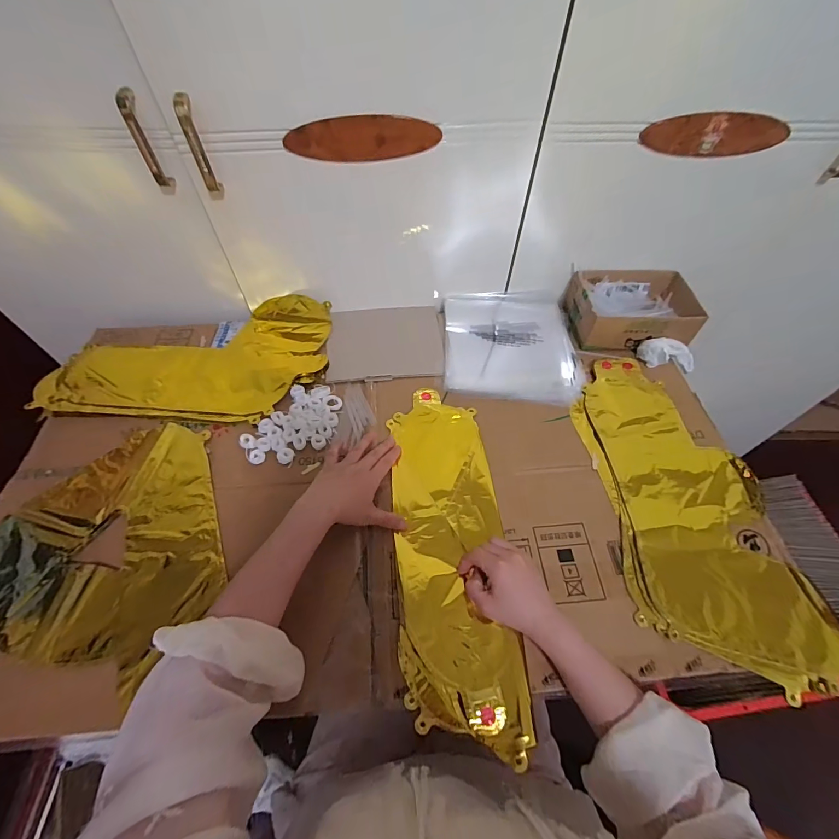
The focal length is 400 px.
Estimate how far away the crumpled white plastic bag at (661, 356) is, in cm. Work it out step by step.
Endpoints: (635, 351), (693, 359)
Real span ≈ 9.5 cm
Span in the image = √((693 - 635)² + (359 - 351)²) = 59 px
Depth = focal length × real span / span in the image = 400 × 9.5 / 59 = 64.4 cm
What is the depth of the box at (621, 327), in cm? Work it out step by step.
Endpoints: (562, 310), (705, 311)
Real span ≈ 24.8 cm
Span in the image = √((705 - 562)² + (311 - 310)²) = 143 px
Depth = focal length × real span / span in the image = 400 × 24.8 / 143 = 69.4 cm
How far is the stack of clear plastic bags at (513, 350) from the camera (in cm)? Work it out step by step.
Endpoints: (444, 363), (581, 363)
Real span ≈ 23.1 cm
Span in the image = 581 - 444 = 137 px
Depth = focal length × real span / span in the image = 400 × 23.1 / 137 = 67.4 cm
